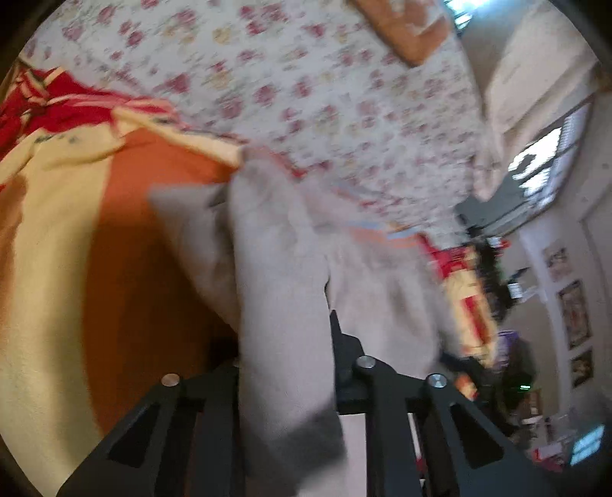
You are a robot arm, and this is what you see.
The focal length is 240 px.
1. Looking at this photo, what's the depth of the spot at (134, 344)?
About 3.5 inches.
2. Now determine: the spot at (446, 270) or the spot at (342, 344), which is farther from the camera?
The spot at (446, 270).
3. Is the spot at (224, 420) nearer the camera than the spot at (191, 176), or is it the reverse?
The spot at (224, 420).
4. What depth does the camera see the spot at (297, 396) at?
About 2.5 inches.
5. From where this photo was taken, how far away is the spot at (303, 429)?
About 2.2 inches.
